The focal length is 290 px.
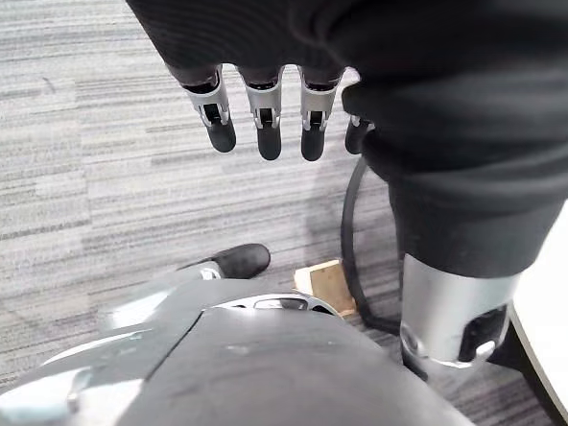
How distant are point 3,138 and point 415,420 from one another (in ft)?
2.457

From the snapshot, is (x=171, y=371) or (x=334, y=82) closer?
(x=171, y=371)

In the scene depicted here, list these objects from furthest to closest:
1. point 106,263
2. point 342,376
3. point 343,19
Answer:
point 106,263 > point 342,376 > point 343,19

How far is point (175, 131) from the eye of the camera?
593mm

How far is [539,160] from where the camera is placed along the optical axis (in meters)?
0.048

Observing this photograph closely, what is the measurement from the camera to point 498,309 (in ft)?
0.218

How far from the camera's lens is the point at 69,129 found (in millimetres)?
571

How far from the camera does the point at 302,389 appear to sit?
0.071 meters

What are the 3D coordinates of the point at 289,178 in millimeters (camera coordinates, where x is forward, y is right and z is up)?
(597, 12, 70)

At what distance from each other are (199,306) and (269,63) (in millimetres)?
136

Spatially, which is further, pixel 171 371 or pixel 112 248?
pixel 112 248

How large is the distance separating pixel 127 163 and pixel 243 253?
281mm

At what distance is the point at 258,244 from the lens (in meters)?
0.540

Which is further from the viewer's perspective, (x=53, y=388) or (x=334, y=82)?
(x=334, y=82)

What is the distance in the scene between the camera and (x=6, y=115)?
22.07 inches

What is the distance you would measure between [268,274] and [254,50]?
0.489 m

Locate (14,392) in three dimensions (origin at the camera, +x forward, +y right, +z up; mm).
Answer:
(87, -81, -54)

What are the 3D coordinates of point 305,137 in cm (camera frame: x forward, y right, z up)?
(18.5, 1.4, 4.8)

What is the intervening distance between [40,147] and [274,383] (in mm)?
674

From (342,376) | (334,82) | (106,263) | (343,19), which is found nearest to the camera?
(343,19)

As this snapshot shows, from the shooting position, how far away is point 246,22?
0.074 m

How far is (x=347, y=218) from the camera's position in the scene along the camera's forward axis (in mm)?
576

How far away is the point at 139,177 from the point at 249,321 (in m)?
0.519
